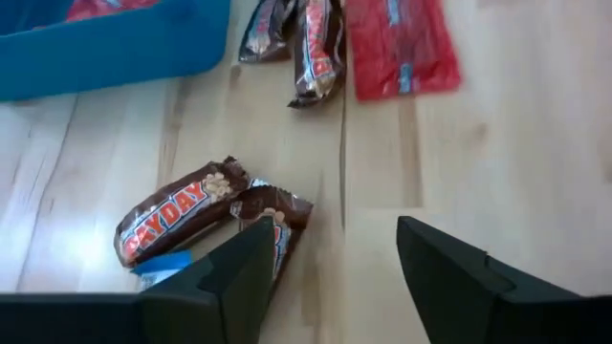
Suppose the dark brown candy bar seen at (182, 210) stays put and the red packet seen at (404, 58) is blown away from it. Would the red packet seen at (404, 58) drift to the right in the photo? yes
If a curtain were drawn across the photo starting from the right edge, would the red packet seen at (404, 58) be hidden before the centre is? yes
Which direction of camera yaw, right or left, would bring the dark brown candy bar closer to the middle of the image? left
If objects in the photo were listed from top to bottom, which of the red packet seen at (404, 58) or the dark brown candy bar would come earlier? the red packet
